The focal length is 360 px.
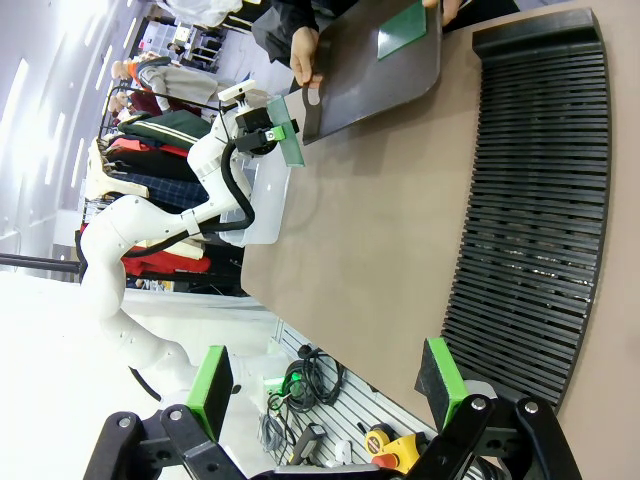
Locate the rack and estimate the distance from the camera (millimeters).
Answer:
(540, 200), 338 millimeters

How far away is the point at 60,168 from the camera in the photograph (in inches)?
179.60

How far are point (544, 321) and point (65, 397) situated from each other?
6.301 ft

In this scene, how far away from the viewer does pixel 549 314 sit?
313 millimetres

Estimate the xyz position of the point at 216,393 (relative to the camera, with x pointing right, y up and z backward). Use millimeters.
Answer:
(-36, -50, -114)

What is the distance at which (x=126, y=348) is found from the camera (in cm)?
68.9

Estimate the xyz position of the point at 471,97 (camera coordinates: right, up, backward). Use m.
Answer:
(0.215, 0.214, -0.453)

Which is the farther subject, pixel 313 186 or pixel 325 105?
pixel 313 186

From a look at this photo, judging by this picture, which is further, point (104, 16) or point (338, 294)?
point (104, 16)

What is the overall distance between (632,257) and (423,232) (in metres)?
0.30

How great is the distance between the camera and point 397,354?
0.53 meters

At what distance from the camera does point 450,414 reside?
96 mm

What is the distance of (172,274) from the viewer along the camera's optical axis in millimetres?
2185

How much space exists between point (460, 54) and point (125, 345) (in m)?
0.84

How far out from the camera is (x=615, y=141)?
0.26m

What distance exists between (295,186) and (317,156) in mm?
110

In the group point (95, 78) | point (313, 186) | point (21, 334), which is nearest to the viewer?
point (313, 186)

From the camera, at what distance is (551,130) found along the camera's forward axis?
0.33 m
